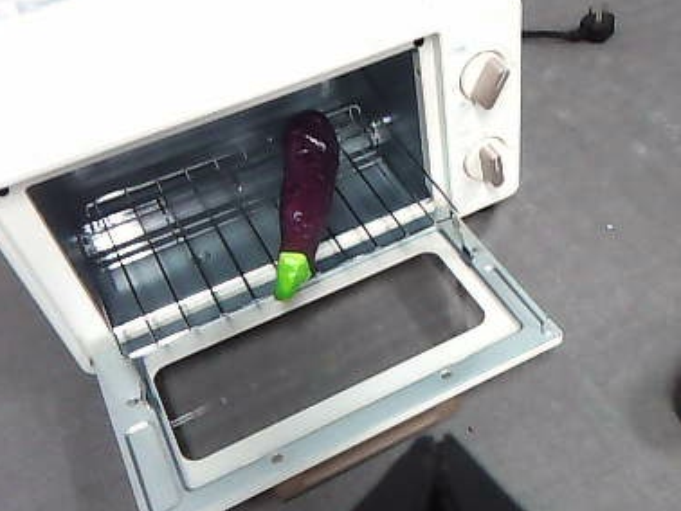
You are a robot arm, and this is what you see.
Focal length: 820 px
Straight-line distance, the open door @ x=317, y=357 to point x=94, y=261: 18.4 cm.
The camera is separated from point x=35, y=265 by 52.3 cm.
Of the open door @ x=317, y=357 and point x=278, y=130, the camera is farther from point x=278, y=130.
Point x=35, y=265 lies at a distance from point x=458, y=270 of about 28.1 cm.
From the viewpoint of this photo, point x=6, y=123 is 52.0 cm away.
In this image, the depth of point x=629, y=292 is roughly 60.9 cm.
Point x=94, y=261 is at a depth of 64.6 cm.
